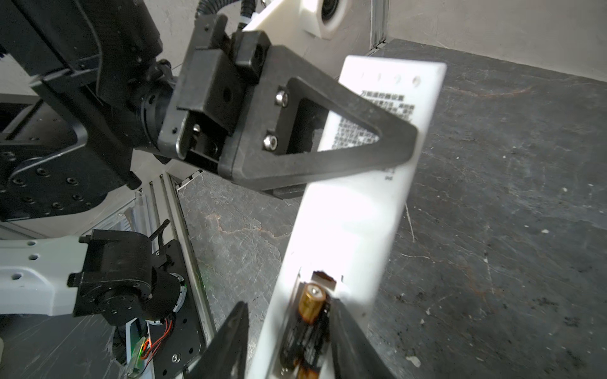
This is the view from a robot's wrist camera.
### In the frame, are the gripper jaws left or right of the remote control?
left

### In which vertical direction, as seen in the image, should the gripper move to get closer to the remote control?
up

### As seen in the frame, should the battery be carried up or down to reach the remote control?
up

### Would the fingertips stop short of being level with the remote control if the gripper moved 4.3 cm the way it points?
No.

